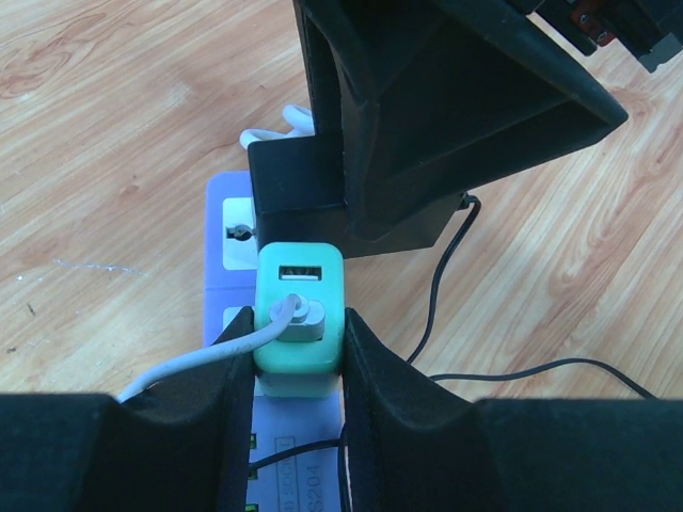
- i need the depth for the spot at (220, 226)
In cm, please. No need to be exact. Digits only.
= 19
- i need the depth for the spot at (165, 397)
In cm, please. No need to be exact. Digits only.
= 8
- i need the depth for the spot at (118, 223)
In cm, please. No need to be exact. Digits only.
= 22
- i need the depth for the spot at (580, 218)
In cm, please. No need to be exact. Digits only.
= 25
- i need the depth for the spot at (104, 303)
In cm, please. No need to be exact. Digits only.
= 20
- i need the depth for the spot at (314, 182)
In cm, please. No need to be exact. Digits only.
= 15
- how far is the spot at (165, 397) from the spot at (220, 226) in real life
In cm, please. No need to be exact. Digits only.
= 12
